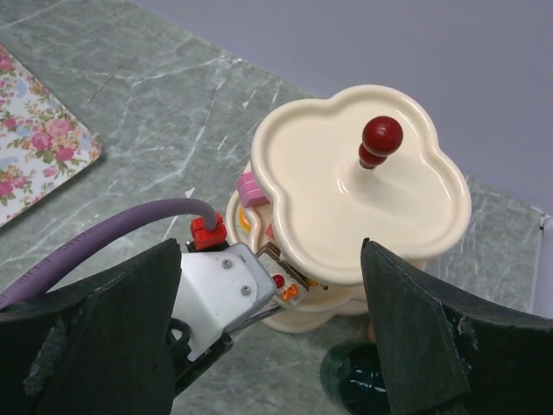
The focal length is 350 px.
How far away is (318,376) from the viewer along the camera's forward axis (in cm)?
48.3

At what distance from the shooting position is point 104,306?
87mm

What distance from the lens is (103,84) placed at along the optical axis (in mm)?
578

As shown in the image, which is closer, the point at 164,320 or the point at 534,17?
the point at 164,320

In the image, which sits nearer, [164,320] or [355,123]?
[164,320]

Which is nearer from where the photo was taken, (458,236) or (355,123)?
(458,236)

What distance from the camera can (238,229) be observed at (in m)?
0.519

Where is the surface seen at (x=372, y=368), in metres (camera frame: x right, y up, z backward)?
(0.127, -0.213, -0.453)

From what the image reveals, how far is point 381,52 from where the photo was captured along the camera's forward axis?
52.7 centimetres

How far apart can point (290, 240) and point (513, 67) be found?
418 mm

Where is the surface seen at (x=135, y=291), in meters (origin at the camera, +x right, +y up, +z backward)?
(-0.043, -0.025, -0.104)

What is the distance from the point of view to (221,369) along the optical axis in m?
0.464

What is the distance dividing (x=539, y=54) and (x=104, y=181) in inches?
24.68

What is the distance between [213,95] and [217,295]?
484mm

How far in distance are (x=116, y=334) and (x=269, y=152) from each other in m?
0.244

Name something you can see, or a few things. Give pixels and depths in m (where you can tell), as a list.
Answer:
- cream three-tier stand (346,188): 0.313 m
- pink cake (249,187)

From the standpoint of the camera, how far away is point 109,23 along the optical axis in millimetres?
622

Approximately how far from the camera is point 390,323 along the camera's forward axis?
0.349 ft
